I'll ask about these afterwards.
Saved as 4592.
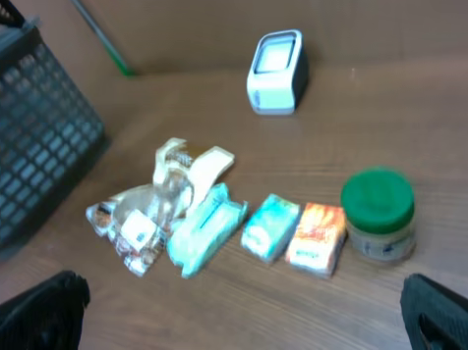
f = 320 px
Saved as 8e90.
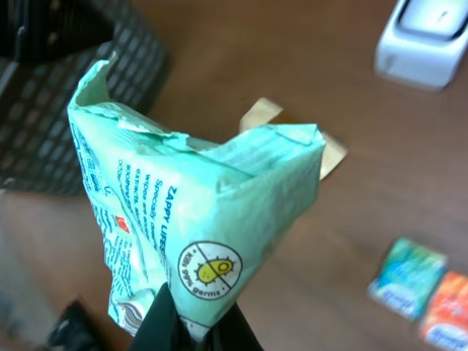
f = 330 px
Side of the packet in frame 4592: right.
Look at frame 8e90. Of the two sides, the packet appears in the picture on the right.
